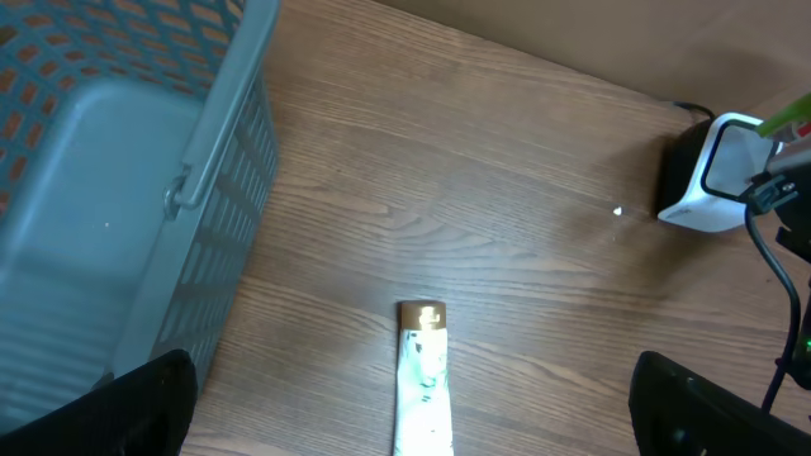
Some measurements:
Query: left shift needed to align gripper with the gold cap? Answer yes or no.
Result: No.
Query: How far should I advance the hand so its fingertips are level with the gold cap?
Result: 27.6 centimetres.
